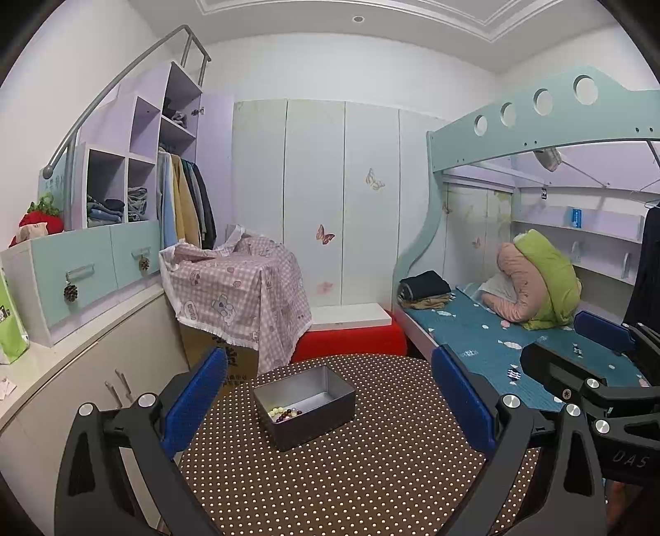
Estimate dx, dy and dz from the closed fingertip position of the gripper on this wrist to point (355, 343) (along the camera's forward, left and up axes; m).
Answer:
(1.369, -0.147, -0.364)

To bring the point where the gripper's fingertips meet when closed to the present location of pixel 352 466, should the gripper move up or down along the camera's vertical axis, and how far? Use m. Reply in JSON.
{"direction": "down", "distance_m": 0.231}

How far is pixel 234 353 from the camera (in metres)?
1.044

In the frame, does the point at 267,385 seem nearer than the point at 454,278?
Yes

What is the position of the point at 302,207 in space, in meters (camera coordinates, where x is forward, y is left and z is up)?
(1.643, 0.188, 0.463)

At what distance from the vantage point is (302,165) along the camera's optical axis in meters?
1.575

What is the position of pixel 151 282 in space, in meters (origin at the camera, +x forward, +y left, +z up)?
(0.943, 0.807, -0.022)

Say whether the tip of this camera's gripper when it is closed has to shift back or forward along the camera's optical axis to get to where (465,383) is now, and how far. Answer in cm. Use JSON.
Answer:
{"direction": "back", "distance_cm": 5.1}

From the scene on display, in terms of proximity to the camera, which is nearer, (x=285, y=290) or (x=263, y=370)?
(x=263, y=370)

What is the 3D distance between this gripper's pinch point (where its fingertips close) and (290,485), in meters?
0.275

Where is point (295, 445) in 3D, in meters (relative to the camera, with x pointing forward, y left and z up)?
(0.324, 0.054, -0.255)

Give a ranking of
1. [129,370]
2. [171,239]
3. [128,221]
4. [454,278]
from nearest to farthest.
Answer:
1. [129,370]
2. [128,221]
3. [171,239]
4. [454,278]

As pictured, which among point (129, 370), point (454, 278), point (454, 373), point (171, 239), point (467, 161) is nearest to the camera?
point (454, 373)

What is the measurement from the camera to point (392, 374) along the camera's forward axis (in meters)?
0.510

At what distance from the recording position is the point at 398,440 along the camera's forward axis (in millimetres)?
328

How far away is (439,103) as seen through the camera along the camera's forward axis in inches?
61.26

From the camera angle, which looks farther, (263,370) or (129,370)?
(263,370)

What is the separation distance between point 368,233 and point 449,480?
1612 millimetres

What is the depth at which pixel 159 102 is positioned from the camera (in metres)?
0.823

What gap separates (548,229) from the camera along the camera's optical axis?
1.374m

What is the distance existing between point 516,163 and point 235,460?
256.7cm

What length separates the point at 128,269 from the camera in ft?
2.504

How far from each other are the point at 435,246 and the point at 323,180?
3.118 ft

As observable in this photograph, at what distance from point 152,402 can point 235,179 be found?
1722mm

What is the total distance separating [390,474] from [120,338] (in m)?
0.821

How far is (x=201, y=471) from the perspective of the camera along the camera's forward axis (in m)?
0.249

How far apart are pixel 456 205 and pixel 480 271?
0.597 metres
